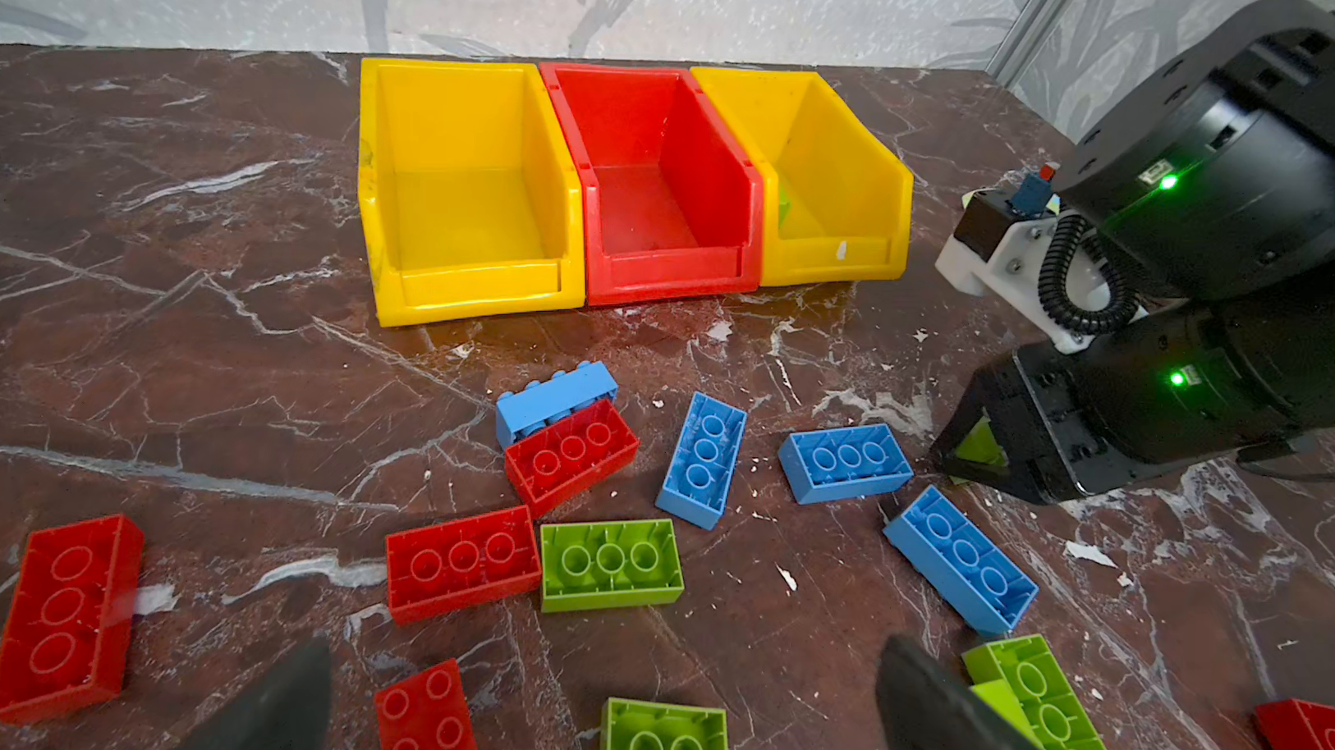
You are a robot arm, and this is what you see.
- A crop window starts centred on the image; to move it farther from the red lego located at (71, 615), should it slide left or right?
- Right.
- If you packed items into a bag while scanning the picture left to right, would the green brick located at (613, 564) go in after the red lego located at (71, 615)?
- Yes.
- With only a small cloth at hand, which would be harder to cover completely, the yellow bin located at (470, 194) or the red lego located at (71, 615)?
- The yellow bin.
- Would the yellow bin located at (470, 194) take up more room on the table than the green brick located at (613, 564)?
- Yes.
